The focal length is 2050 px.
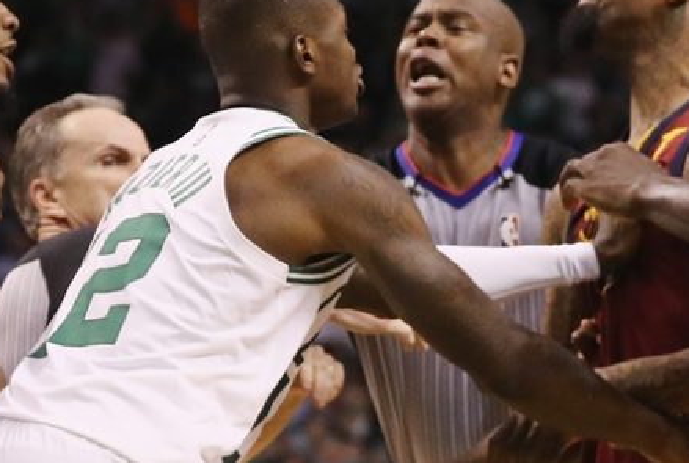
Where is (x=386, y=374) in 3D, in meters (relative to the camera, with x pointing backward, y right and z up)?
(-5.30, 0.11, -0.37)

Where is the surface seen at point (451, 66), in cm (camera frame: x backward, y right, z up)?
(-546, 28, 44)

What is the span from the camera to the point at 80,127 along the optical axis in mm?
5422

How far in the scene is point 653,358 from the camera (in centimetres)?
435

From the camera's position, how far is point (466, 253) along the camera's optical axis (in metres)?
4.33

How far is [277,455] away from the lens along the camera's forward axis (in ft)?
40.1

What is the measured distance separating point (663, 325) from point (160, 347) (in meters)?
1.26

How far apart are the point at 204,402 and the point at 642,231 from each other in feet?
4.01

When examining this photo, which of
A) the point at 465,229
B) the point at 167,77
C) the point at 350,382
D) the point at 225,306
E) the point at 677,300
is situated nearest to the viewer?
the point at 225,306

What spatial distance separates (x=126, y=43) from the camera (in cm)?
1748

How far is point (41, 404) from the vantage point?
12.3 feet

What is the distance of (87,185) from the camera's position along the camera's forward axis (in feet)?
17.7

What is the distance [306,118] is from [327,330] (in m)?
8.07

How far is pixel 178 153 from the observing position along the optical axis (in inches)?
159

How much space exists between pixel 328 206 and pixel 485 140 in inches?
70.3

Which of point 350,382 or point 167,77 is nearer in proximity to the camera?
point 350,382

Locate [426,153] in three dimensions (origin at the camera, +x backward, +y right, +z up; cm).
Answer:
(-554, 22, 21)

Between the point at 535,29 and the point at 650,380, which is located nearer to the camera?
the point at 650,380

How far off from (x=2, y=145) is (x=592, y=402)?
12011 millimetres

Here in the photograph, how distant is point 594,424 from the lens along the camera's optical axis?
3994 mm

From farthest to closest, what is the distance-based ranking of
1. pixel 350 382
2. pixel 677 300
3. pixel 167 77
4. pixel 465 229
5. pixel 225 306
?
pixel 167 77, pixel 350 382, pixel 465 229, pixel 677 300, pixel 225 306

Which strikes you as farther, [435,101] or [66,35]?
[66,35]

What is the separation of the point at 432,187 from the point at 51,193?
102 cm
